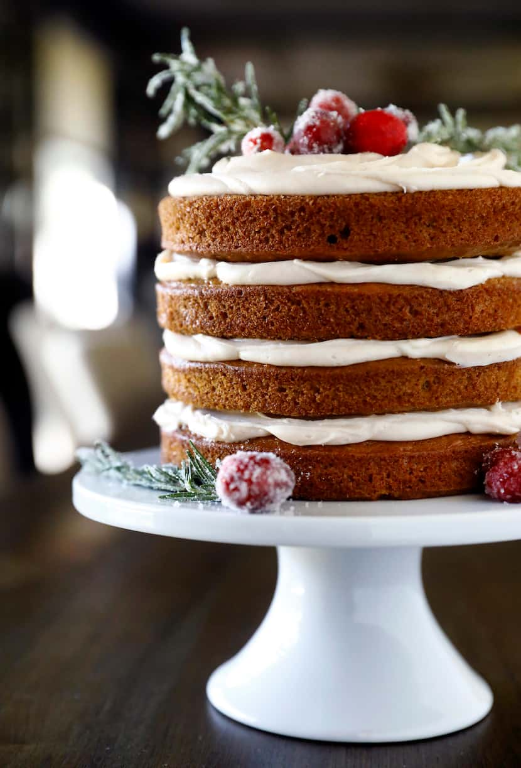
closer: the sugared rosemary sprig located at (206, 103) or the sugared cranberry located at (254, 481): sugared cranberry
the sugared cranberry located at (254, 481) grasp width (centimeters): 2.1
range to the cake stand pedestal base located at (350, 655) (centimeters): 61.2
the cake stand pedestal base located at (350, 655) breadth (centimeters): 10.3
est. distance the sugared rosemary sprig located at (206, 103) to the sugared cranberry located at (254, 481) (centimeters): 18.4
